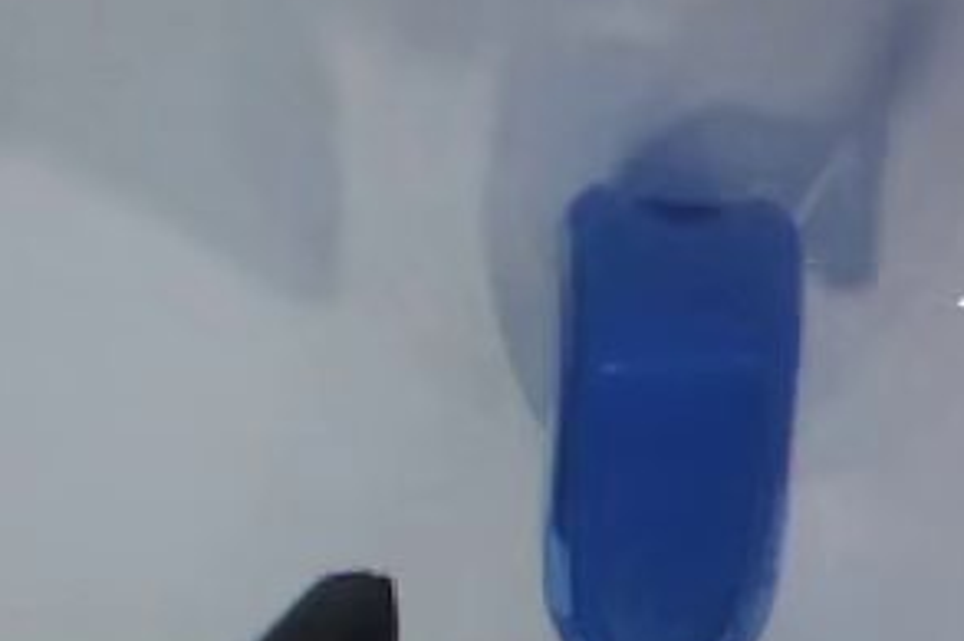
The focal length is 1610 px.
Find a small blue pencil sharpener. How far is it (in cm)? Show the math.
Pixel: (679, 366)
Edge pixels: (557, 436), (787, 450)
Size in the image = √((787 - 557)² + (450 - 436)²) = 230 px
Actual size ≈ 1.8 cm
Depth = focal length · actual size / size in the image = 1610 · 1.8 / 230 = 12.6 cm
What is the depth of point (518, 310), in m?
0.155
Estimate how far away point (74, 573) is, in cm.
16.4
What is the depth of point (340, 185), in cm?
15.0
